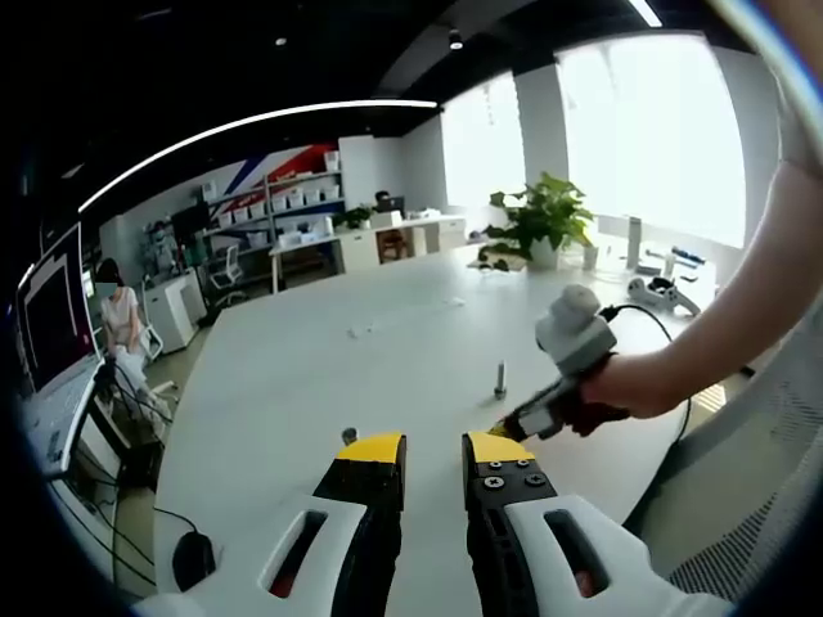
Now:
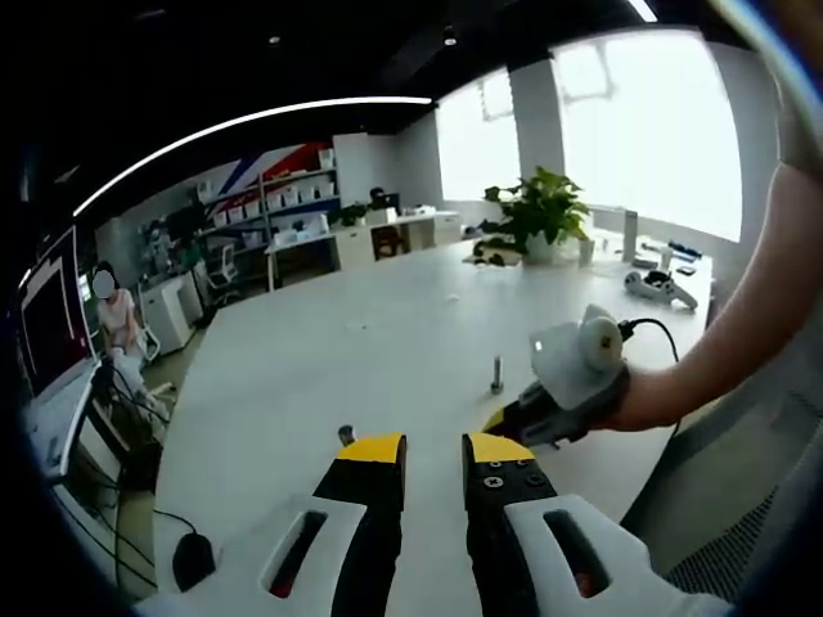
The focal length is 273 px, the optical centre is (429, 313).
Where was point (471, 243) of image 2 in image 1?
[475, 248]
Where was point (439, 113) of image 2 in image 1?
[444, 117]
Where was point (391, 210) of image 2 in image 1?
[396, 213]
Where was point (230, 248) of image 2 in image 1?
[235, 249]
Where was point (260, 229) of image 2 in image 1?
[265, 230]
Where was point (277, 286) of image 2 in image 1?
[281, 287]
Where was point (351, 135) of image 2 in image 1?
[357, 137]
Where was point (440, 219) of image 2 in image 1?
[445, 223]
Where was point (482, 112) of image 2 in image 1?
[488, 116]
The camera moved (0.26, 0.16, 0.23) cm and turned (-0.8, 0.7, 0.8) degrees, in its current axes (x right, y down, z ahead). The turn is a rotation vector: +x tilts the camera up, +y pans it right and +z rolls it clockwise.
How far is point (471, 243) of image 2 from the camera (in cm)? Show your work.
Match in image 1: (475, 248)
Lens distortion: small
Without the rotation = (475, 248) rotated by (0.8, -0.7, -0.8) degrees = (471, 243)
Shift in x = 471 − 471 = 0 px, too small to triangulate
Depth ≈ 139.4 cm
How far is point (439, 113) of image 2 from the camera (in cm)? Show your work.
Match in image 1: (444, 117)
Lens distortion: too large to triangulate
Depth ≈ 379.8 cm
